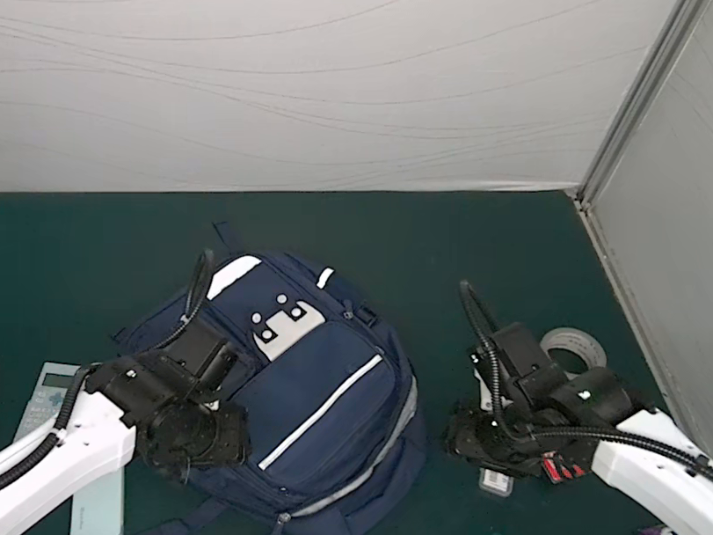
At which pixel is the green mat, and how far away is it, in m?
(15, 245), 1.202 m
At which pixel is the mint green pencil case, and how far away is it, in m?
(98, 509), 0.839 m
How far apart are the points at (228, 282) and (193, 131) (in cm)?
30.7
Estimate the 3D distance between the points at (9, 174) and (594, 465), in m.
1.082
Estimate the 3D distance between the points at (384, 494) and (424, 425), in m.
0.126
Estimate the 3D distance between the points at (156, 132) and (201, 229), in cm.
19.3
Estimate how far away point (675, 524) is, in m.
0.505
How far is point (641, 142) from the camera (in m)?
1.136
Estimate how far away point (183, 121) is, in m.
1.129
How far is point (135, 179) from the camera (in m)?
1.245
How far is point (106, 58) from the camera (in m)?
1.052
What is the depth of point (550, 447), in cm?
57.4
